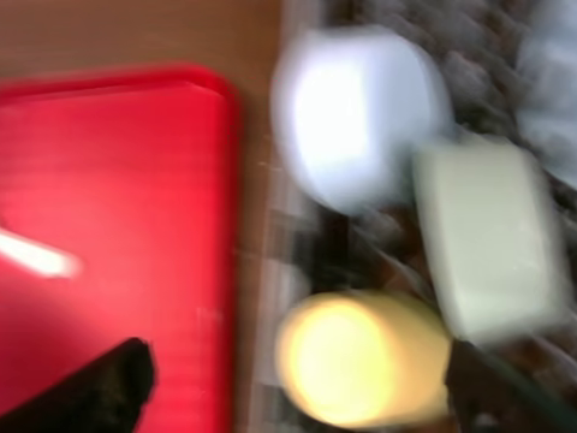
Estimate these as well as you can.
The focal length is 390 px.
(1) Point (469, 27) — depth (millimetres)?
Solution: 295 millimetres
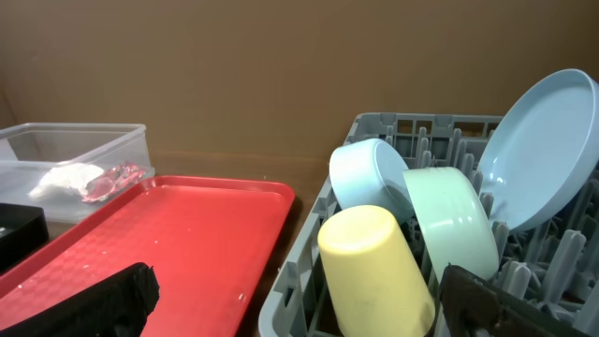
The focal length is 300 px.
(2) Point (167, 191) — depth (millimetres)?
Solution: 544 millimetres
